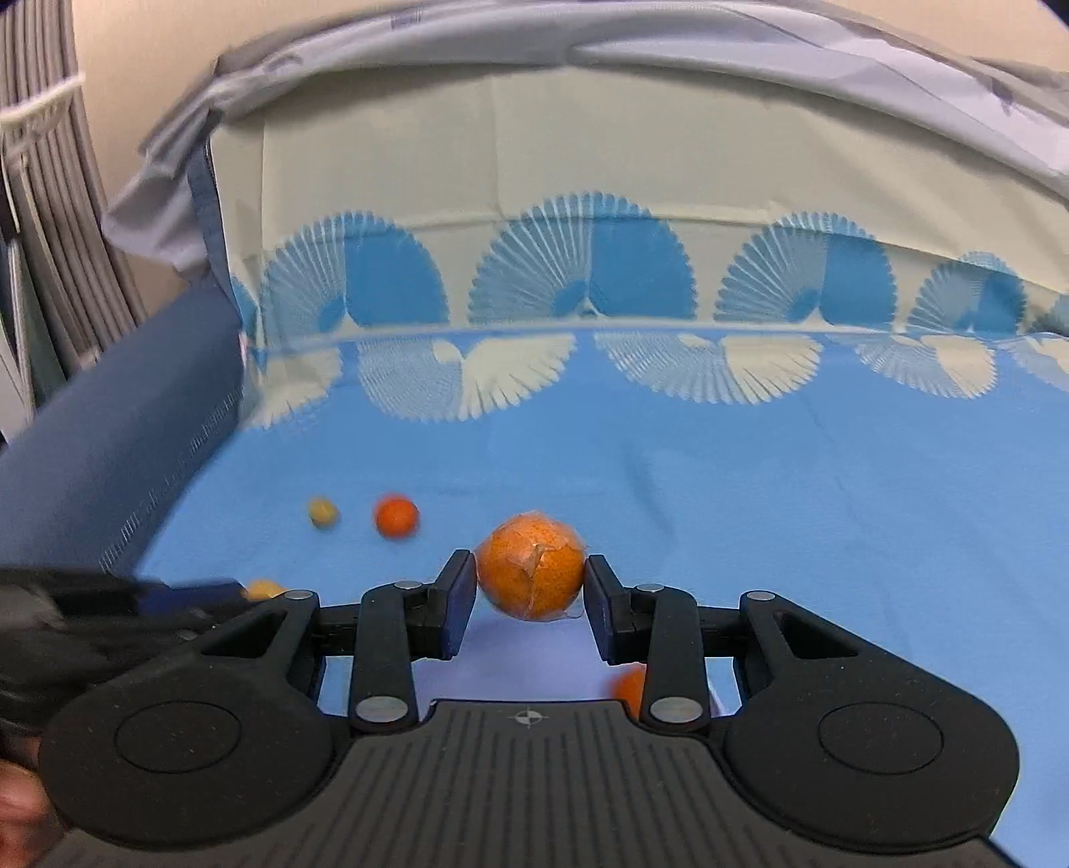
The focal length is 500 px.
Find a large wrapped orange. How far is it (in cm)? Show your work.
Position in the image: (530, 572)
Endpoints: (507, 614), (553, 520)
Size in the image = √((553 - 507)² + (614 - 520)²) = 105 px
Actual size ≈ 3.2 cm
Distance from the camera = focal length · actual size / size in the image = 500 · 3.2 / 105 = 15.2 cm
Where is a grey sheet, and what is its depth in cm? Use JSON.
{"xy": [601, 53], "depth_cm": 42.8}
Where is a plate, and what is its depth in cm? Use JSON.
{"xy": [522, 657], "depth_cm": 29.7}
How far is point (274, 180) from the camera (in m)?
0.522
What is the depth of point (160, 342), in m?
0.488
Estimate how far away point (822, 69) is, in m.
0.389
